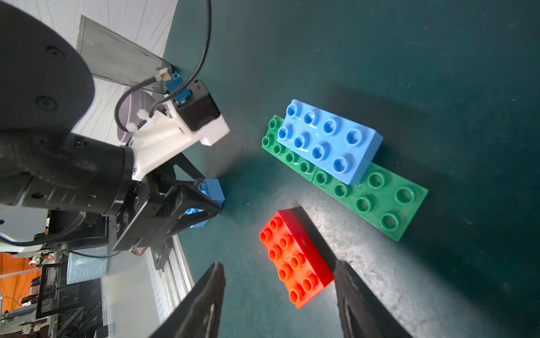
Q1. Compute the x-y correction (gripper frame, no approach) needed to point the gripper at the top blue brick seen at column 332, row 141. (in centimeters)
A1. It's 3 cm right and 5 cm up.

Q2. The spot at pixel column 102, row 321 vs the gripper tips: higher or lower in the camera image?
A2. In the camera image, the spot at pixel column 102, row 321 appears lower than the gripper tips.

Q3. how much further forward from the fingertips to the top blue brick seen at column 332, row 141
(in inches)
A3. About 2 in along the axis.

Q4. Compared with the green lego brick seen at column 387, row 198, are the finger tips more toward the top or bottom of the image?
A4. The finger tips are closer to the bottom edge than the green lego brick seen at column 387, row 198.

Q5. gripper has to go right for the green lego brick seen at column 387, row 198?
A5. Yes.

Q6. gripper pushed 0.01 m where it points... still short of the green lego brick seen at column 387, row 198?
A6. Yes.

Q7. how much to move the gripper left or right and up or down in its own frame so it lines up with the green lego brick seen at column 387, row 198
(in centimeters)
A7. It's 6 cm right and 2 cm up.

